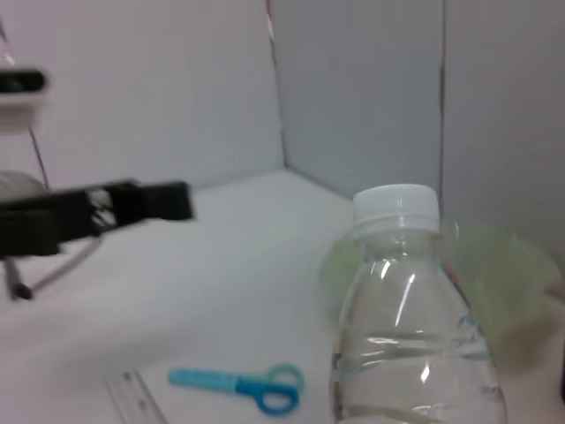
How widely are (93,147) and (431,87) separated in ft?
1.719

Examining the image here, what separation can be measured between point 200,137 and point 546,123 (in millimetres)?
572

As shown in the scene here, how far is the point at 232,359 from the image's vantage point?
1.661 feet

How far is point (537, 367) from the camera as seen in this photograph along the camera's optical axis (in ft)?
1.523

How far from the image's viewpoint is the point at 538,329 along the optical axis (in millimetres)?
505

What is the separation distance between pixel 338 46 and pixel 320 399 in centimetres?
49.9

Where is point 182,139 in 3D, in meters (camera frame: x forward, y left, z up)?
(0.903, 0.179, 0.125)

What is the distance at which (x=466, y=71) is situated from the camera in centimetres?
56.6

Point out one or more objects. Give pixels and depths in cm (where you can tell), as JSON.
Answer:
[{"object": "ruler", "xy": [137, 399], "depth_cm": 46.7}, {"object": "bottle", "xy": [408, 353]}]

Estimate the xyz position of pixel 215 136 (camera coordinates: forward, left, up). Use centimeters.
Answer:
(92.8, 12.6, 13.3)

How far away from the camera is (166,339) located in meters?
0.543

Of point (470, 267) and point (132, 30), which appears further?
point (132, 30)

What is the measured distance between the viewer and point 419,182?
0.681 meters

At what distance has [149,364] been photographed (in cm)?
50.9

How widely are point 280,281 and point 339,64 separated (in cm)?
33.4

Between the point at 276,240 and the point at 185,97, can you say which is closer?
the point at 276,240

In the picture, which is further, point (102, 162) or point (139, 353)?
point (102, 162)

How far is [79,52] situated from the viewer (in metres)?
0.792
